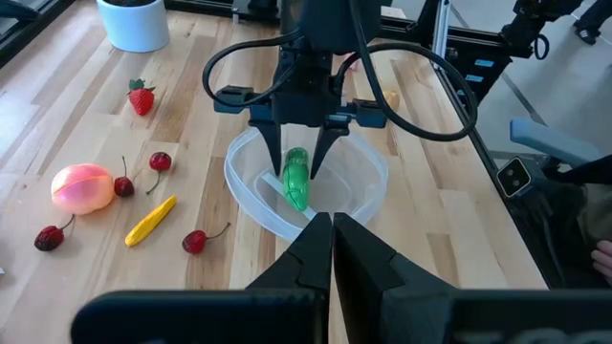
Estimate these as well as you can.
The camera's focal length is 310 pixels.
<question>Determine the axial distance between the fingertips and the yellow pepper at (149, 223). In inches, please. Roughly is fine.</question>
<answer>8 in</answer>
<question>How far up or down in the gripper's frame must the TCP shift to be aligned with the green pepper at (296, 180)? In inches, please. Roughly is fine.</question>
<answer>down 3 in</answer>
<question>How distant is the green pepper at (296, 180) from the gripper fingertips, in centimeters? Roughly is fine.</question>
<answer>23 cm</answer>
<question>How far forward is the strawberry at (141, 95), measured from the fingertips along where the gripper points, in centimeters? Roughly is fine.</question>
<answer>34 cm</answer>
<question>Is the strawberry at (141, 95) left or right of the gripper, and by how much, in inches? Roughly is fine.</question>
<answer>left 9 in</answer>
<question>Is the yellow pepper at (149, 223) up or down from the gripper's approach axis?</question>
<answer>down</answer>
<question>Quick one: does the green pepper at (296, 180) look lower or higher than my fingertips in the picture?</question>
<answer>higher</answer>
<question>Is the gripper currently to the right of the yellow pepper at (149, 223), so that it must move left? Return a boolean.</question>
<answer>true</answer>
